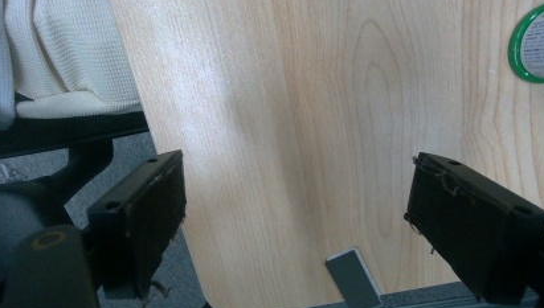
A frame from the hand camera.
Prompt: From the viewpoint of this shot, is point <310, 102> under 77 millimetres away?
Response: nope

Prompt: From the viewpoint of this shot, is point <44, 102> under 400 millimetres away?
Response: yep

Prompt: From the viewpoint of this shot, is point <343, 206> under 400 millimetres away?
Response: yep

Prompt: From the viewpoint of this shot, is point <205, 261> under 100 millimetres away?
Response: nope

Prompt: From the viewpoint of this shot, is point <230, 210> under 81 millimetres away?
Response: nope

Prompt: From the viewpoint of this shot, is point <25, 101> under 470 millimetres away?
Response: yep

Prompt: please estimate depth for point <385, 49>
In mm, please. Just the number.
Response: 150

